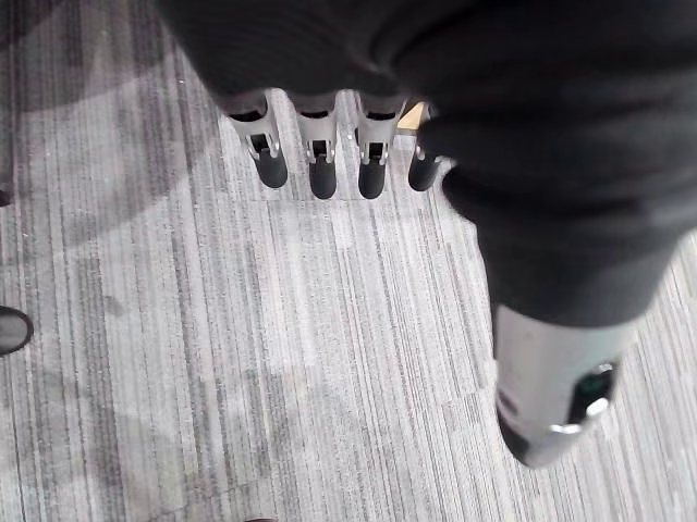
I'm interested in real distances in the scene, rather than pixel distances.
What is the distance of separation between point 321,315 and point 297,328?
0.050 metres

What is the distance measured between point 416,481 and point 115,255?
25.92 inches

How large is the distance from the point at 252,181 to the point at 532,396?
0.611 m

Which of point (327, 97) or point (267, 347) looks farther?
point (267, 347)

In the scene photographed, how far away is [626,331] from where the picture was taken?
2.66 inches

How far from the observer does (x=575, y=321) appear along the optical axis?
67mm

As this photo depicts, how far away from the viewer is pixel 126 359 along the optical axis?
1.662 feet

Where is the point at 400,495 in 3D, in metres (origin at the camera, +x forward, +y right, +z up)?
(0.609, 0.078, -0.414)

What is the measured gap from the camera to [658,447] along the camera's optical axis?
886 millimetres

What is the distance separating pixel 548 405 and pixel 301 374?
21.41 inches

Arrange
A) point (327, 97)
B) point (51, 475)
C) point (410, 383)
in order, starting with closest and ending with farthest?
point (327, 97), point (51, 475), point (410, 383)

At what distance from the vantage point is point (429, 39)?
2.09 inches

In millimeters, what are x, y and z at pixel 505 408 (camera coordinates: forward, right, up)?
(98, 44, -41)

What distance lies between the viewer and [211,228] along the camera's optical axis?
1.881 ft

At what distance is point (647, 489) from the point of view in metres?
0.837

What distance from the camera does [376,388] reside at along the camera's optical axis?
0.630 metres

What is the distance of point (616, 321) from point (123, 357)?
61.4 cm

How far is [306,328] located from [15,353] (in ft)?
1.359

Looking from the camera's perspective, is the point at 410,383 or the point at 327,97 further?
the point at 410,383

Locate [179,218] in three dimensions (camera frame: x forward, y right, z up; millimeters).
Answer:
(559, -302, 90)

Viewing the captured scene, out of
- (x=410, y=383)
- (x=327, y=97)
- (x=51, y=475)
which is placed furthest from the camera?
(x=410, y=383)

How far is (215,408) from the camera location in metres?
0.534
